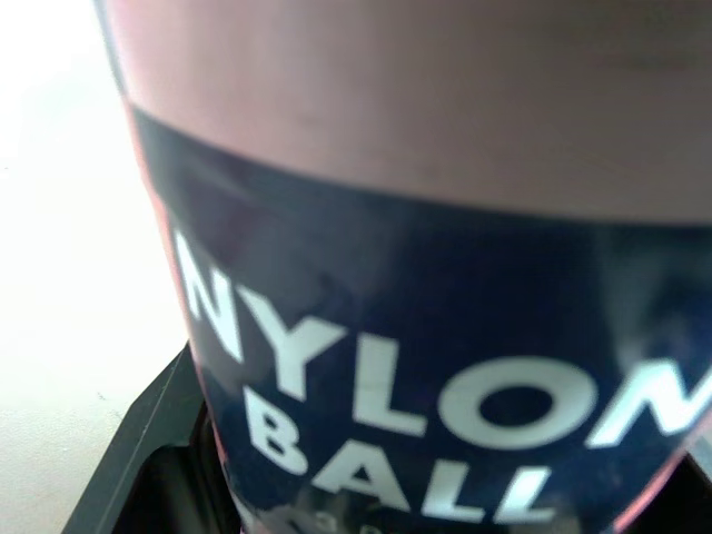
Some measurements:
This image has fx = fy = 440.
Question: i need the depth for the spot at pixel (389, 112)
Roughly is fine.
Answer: Roughly 0.04 meters

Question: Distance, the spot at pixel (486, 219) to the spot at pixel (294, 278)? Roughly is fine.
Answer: Roughly 0.02 meters

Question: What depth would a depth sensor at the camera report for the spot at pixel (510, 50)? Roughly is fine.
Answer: Roughly 0.03 meters

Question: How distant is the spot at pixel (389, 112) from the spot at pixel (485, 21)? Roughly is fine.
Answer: Roughly 0.01 meters

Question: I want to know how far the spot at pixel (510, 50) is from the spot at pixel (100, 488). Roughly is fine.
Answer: Roughly 0.07 meters

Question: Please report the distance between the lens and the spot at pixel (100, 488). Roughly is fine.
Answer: Roughly 0.05 meters

